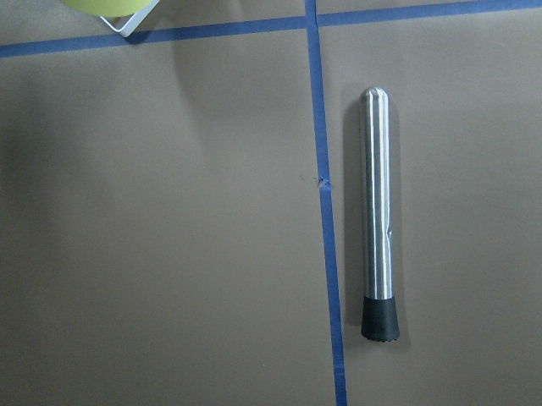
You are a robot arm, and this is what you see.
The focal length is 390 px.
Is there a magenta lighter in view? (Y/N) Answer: N.
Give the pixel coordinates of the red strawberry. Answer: Not in view.
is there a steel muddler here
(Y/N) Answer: Y.
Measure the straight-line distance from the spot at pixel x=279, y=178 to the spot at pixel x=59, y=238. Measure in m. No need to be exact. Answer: 0.20
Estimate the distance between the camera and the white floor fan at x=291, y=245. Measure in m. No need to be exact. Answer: Not in the image.
